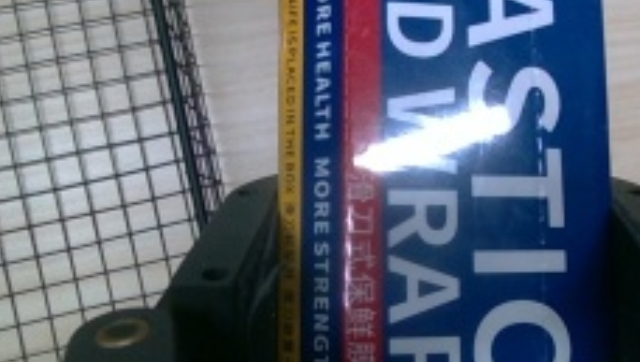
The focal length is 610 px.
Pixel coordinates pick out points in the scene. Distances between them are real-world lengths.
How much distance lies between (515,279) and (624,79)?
0.753 ft

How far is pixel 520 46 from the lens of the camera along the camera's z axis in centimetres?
8.7

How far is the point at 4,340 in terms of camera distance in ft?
0.86

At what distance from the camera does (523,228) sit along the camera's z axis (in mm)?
83

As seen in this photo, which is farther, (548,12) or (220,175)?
(220,175)

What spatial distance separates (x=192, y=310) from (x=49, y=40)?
22.9cm

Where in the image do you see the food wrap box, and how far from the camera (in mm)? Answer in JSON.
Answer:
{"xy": [487, 197], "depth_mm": 83}

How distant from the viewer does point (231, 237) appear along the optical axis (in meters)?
0.08

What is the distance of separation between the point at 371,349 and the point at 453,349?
0.01 meters

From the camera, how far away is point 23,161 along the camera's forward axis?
0.26m

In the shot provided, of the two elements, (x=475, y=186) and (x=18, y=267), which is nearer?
(x=475, y=186)

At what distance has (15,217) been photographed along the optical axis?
26.3cm

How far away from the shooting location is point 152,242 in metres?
0.27

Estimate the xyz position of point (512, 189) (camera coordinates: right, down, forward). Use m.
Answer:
(0.027, 0.001, 0.084)

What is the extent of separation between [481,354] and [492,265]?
0.01 metres

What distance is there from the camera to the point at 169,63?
188mm

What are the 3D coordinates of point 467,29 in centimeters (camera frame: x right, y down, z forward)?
(2.2, -2.2, 8.7)
